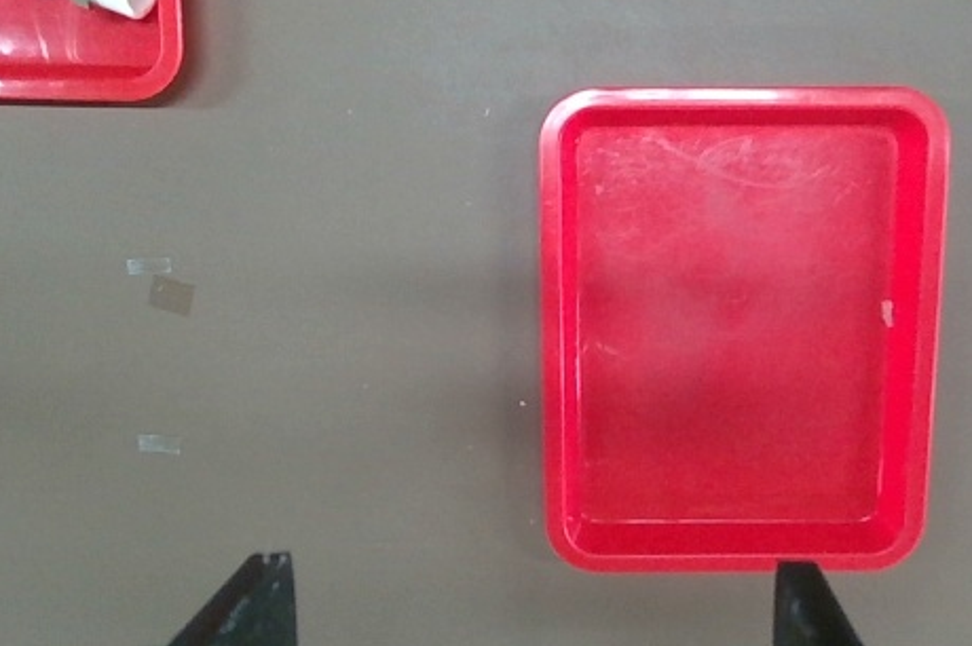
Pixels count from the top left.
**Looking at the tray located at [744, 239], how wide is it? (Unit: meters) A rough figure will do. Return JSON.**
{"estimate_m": 0.26}

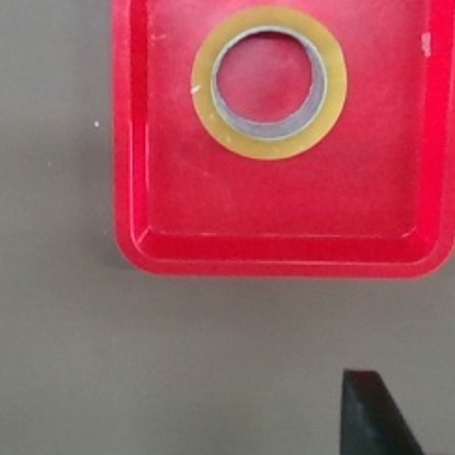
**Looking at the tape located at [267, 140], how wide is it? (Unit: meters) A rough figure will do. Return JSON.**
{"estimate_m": 0.11}

